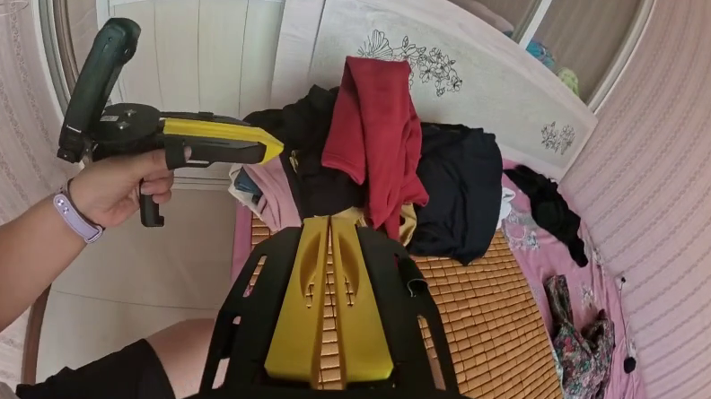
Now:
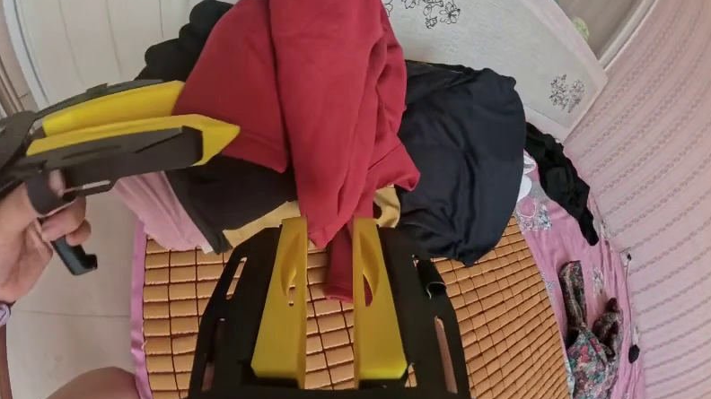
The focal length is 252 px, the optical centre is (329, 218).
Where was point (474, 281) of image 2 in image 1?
[469, 276]
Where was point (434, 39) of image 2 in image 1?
[441, 104]
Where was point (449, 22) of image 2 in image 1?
[453, 91]
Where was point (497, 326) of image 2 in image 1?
[488, 309]
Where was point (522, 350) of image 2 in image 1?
[509, 330]
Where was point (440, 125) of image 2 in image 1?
[442, 168]
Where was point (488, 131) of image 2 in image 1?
[475, 171]
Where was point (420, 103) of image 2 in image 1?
[430, 153]
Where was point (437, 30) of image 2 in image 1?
[444, 97]
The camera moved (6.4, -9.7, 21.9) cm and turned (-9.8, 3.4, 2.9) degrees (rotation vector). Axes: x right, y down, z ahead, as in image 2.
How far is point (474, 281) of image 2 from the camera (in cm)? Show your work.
Same point in image 1: (469, 276)
Lens distortion: too large to triangulate
Estimated depth ≈ 44.2 cm
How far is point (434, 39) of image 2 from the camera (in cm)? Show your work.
Same point in image 1: (441, 104)
Lens distortion: too large to triangulate
Estimated depth ≈ 56.4 cm
